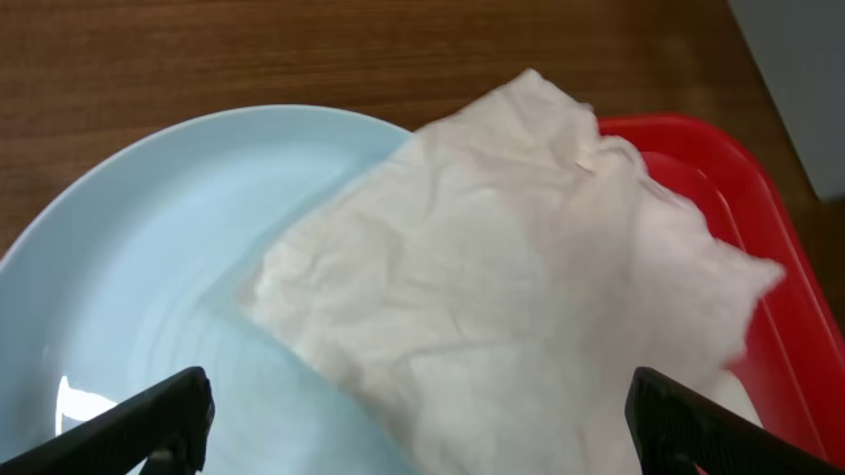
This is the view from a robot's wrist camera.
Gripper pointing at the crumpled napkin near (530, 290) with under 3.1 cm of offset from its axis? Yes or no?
No
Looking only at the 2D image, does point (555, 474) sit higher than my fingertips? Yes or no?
No.
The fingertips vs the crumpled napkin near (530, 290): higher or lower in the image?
The fingertips are lower in the image.
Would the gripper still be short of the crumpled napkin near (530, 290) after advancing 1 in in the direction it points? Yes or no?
Yes
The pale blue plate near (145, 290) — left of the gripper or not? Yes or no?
Yes
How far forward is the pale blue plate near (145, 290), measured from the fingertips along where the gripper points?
5.5 cm ahead.
